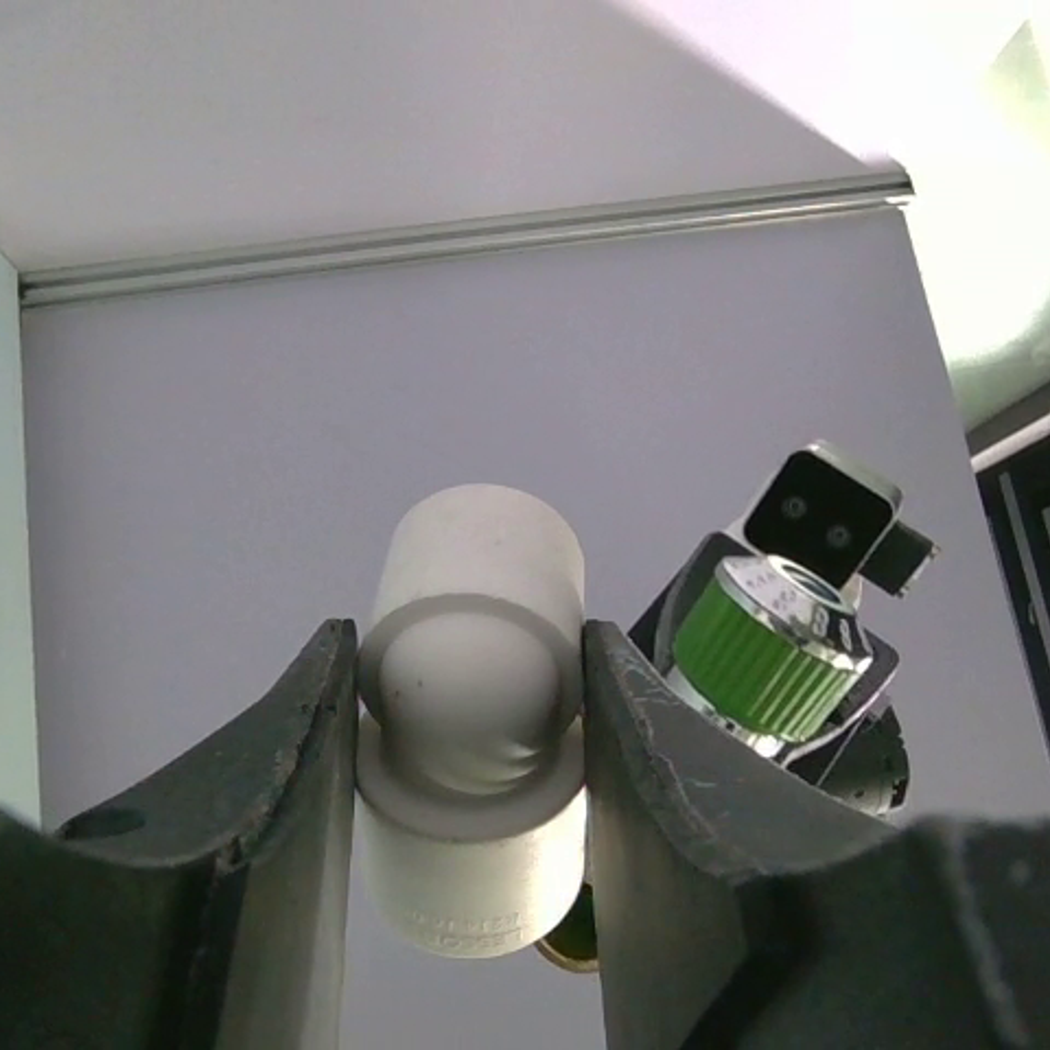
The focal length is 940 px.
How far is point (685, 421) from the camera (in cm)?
98.2
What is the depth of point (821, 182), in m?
1.016
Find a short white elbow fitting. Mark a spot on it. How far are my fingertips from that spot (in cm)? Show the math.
Where the fingertips would meet: pixel (481, 639), depth ≈ 14.9 cm
Short white elbow fitting: pixel (467, 755), depth ≈ 12.2 cm
Ahead = object depth - fingertip depth = 12.2 - 14.9 = -2.7 cm
Right of the fingertips ≈ -0.1 cm
Down from the fingertips ≈ 1.2 cm
Distance = √(ahead² + right² + down²) = √((-2.7)² + (-0.1)² + 1.2²) = 3.0 cm
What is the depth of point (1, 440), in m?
0.808
